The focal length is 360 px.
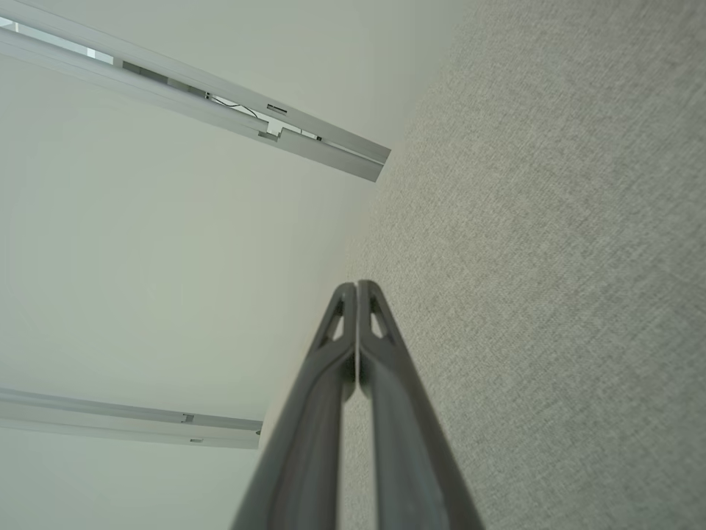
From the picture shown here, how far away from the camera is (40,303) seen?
0.836 metres

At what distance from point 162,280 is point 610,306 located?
35.28 inches

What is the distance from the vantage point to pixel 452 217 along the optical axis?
9.70 inches

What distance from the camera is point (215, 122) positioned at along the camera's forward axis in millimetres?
645

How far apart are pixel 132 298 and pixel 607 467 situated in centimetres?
97.0

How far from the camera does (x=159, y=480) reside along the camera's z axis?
3.356ft

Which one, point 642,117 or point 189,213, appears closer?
point 642,117

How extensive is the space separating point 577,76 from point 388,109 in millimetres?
522

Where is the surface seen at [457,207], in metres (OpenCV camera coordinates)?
(0.069, -0.039, 0.246)

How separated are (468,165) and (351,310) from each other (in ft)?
0.621

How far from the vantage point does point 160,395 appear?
1.114 m

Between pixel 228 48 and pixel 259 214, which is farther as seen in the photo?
pixel 259 214

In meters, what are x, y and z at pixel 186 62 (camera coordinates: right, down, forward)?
(-0.277, -0.336, 0.584)

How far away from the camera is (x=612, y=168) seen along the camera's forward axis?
0.154 metres

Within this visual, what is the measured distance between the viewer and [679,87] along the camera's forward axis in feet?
0.446

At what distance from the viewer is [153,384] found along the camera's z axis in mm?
1070

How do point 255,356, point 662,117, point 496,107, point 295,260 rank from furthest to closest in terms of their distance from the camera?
point 255,356 > point 295,260 > point 496,107 > point 662,117

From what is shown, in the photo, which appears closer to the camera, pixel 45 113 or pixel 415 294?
pixel 415 294

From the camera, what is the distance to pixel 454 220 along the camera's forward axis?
0.244 m

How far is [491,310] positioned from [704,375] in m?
0.091

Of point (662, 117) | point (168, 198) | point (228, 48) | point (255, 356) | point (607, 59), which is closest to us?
point (662, 117)

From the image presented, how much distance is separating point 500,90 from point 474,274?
4.91 inches

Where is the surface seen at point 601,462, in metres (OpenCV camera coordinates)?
(0.091, 0.072, 0.133)
